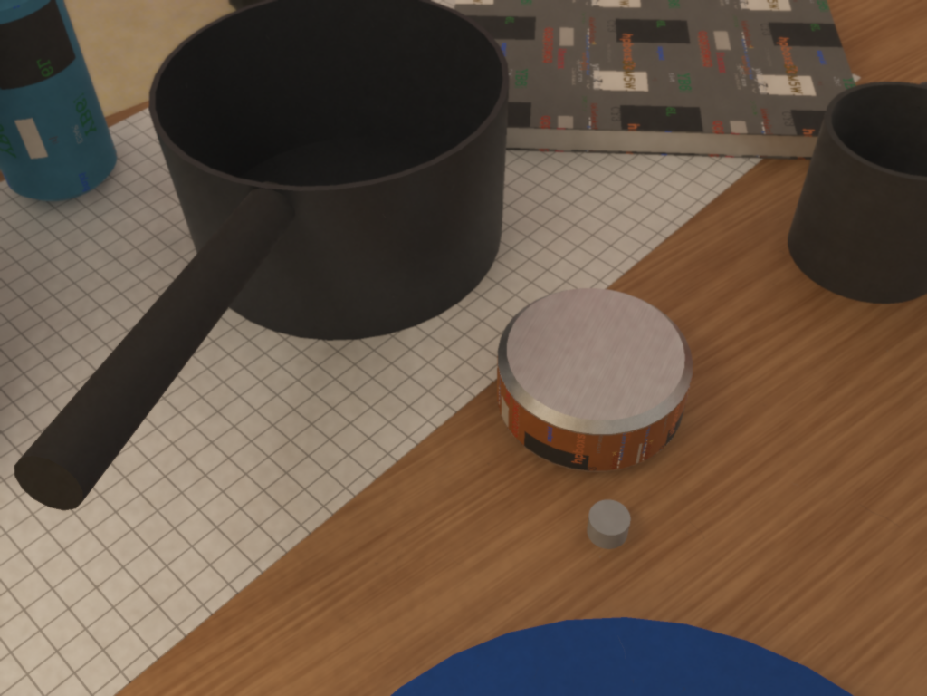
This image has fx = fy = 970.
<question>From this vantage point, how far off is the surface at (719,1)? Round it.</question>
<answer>0.65 metres</answer>
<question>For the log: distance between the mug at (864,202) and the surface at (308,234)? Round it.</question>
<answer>0.26 metres</answer>
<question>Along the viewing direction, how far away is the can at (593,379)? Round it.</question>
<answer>0.41 metres</answer>
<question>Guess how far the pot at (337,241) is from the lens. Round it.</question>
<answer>0.43 metres</answer>
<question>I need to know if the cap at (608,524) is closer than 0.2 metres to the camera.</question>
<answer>no</answer>
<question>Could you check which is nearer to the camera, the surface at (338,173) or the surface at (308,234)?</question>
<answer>the surface at (308,234)</answer>
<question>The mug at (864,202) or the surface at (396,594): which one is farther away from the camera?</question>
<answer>the mug at (864,202)</answer>
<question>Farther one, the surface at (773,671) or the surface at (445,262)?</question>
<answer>the surface at (445,262)</answer>
